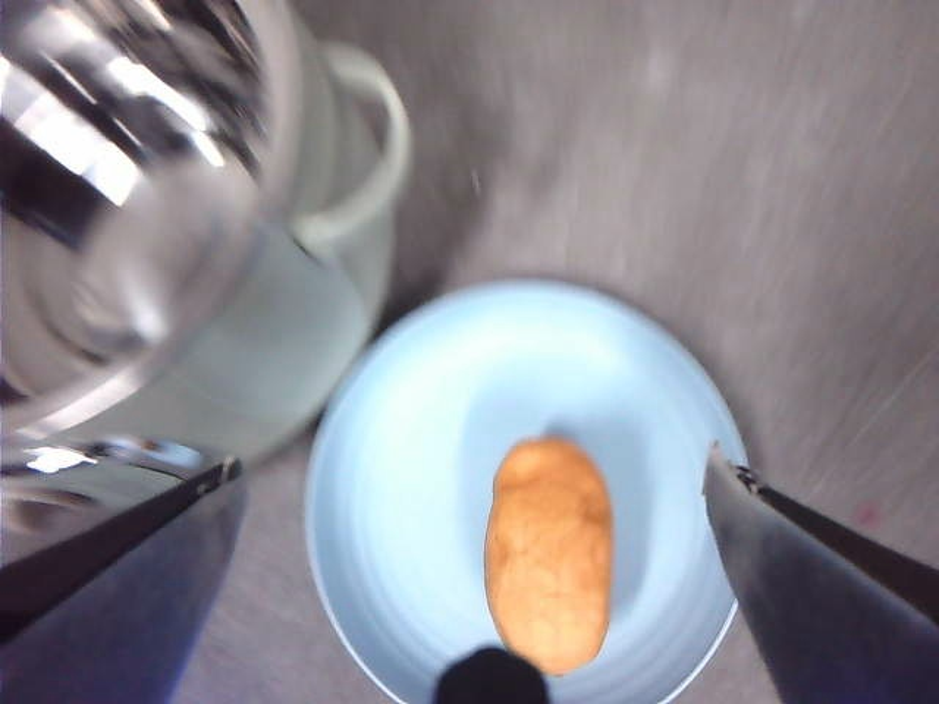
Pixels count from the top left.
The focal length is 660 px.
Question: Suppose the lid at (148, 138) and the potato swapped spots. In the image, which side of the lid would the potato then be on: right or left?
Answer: left

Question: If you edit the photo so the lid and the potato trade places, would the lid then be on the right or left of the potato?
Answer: right

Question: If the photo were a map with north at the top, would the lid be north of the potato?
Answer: yes

